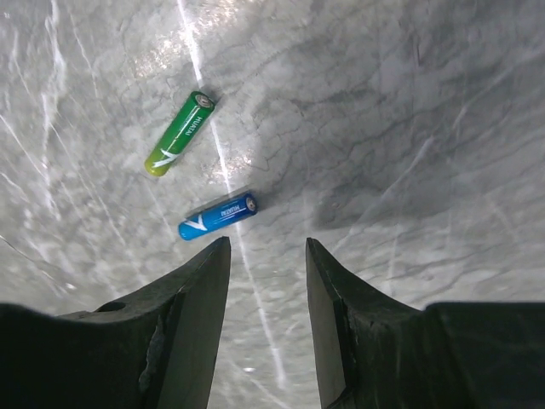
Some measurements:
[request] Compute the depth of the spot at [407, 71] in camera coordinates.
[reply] Around 11.0 centimeters.
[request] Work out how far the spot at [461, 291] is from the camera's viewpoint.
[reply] The camera is 16.4 centimeters from the spot at [461, 291].
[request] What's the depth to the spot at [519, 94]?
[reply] About 10.8 centimeters from the camera.
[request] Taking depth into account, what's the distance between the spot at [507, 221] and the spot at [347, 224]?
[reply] My estimate is 6.5 centimeters.
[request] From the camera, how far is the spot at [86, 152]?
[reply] Close to 15.9 centimeters.
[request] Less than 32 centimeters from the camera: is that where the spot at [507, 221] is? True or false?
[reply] true
